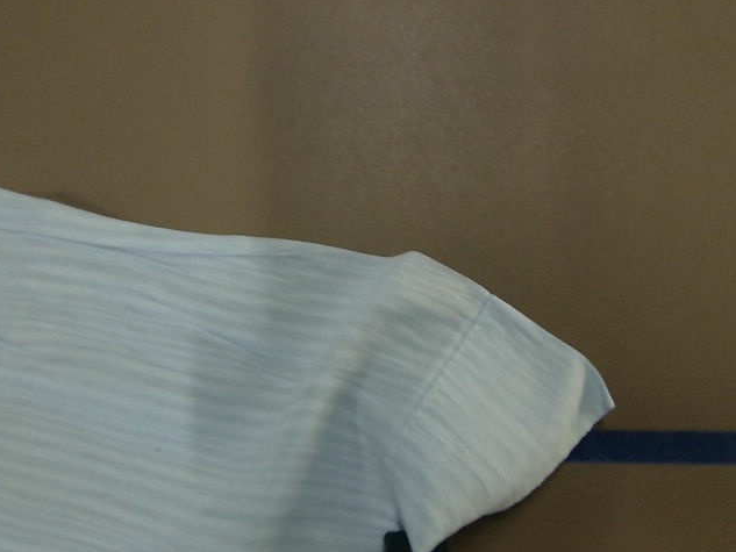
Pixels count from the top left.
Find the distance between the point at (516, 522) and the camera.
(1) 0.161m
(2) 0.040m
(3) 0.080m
(1)

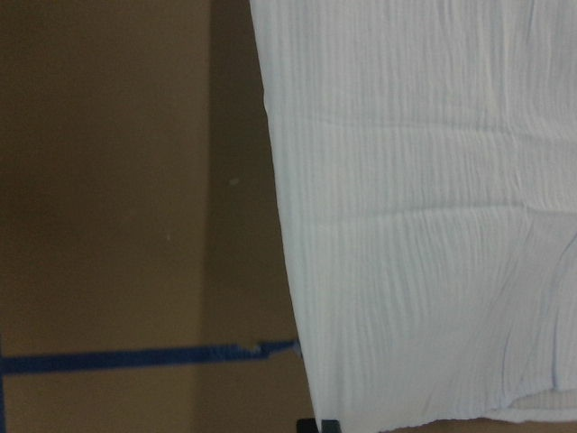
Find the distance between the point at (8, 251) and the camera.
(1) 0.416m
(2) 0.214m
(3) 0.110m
(2)

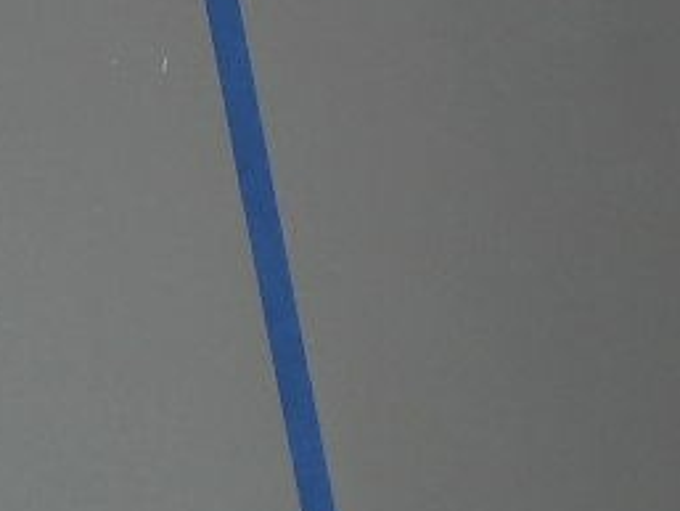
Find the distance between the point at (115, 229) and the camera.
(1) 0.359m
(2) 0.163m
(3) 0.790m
(1)

